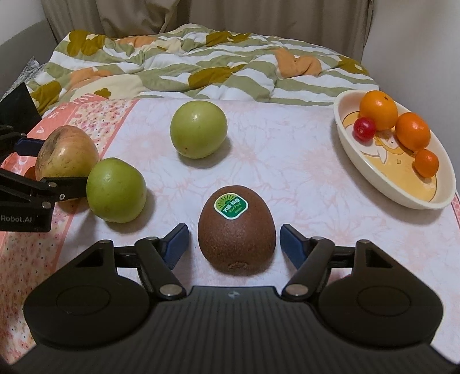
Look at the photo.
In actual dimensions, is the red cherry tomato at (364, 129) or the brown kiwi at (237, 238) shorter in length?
The red cherry tomato.
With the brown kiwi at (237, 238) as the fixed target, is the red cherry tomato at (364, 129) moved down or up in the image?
Down.
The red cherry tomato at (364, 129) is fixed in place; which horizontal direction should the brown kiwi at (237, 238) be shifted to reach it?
Right.
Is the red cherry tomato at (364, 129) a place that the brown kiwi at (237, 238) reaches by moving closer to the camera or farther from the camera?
Farther.
